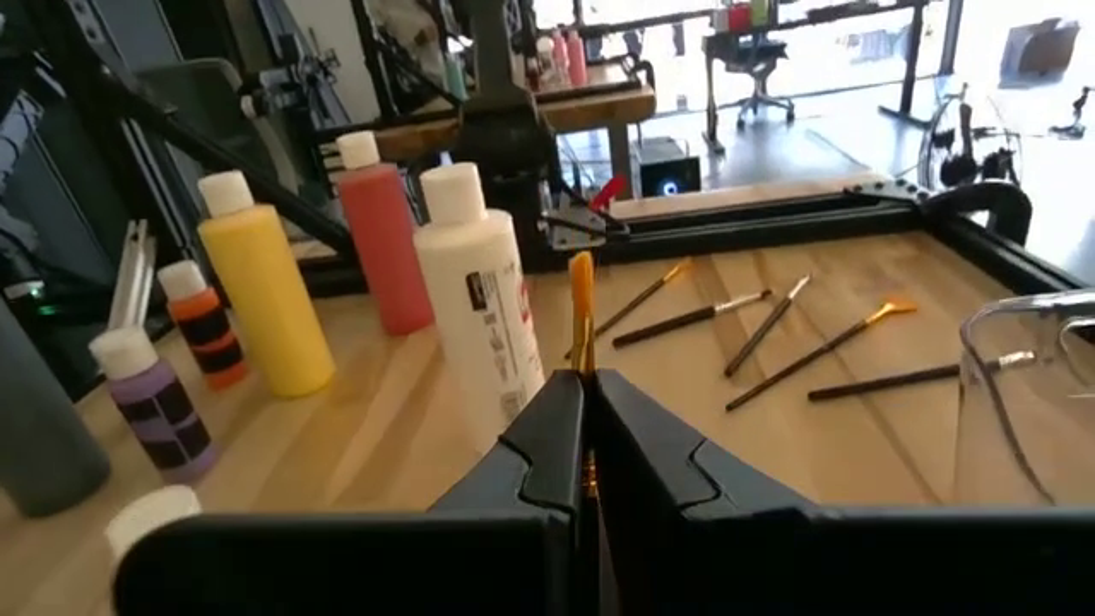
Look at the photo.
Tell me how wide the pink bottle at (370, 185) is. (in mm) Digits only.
48
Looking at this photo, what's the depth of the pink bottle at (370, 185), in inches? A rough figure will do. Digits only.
16
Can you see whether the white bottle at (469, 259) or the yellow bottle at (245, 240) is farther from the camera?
yellow bottle
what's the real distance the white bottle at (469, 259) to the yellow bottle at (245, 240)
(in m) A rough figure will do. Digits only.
0.19
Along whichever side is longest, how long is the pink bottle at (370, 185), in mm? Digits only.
163
